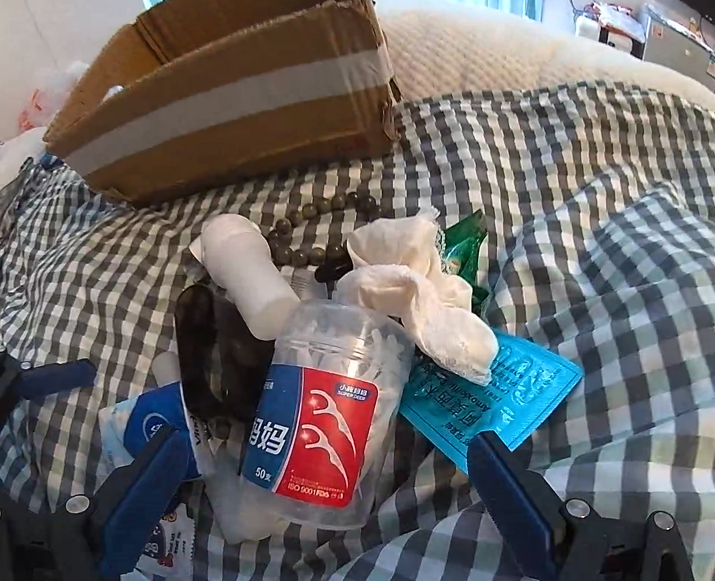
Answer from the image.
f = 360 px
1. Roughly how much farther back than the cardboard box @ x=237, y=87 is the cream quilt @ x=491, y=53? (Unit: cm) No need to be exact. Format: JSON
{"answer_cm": 9}
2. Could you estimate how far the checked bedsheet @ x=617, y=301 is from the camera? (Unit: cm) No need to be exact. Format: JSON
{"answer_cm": 13}
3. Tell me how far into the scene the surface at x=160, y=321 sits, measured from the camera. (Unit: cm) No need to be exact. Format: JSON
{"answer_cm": 22}
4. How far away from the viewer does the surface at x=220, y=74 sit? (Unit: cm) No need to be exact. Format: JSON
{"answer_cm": 18}
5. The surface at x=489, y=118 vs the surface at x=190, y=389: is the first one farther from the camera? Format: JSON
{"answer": true}
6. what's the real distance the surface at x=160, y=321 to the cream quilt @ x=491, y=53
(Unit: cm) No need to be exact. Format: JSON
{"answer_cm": 38}
